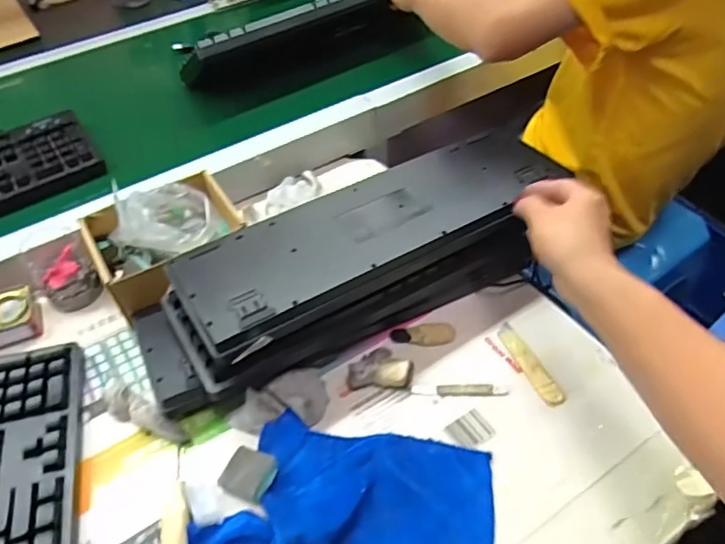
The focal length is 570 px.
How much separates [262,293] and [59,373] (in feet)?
0.772

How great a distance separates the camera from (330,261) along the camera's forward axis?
0.548 metres

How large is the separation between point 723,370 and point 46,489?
0.535 metres

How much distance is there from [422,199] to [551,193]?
0.141 m

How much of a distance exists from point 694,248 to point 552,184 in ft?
2.269

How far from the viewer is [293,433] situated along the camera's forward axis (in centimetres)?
52.9

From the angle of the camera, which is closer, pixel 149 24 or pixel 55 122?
pixel 55 122

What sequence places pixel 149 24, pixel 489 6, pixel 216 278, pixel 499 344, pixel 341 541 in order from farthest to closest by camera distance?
pixel 149 24, pixel 489 6, pixel 499 344, pixel 216 278, pixel 341 541

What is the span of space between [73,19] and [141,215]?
2.177 ft

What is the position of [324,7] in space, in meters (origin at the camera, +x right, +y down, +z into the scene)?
(-0.058, -0.395, 0.853)

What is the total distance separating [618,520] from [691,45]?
524 mm

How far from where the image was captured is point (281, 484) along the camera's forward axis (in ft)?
1.641

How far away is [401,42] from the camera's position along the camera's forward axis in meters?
0.932

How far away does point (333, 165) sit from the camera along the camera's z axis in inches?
32.87

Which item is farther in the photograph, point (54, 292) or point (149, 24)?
point (149, 24)

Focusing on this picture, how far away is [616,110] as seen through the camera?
0.765 m

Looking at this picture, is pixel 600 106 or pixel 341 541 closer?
pixel 341 541

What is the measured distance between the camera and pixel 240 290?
52.3 centimetres

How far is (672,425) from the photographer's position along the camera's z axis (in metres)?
0.396

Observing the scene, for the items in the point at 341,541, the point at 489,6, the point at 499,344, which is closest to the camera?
the point at 341,541

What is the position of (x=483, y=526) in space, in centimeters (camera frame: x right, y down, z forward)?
(10.2, 21.6, 48.0)

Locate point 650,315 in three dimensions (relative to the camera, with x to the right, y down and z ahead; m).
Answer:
(0.202, 0.031, 0.403)

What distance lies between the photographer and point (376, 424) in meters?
0.543
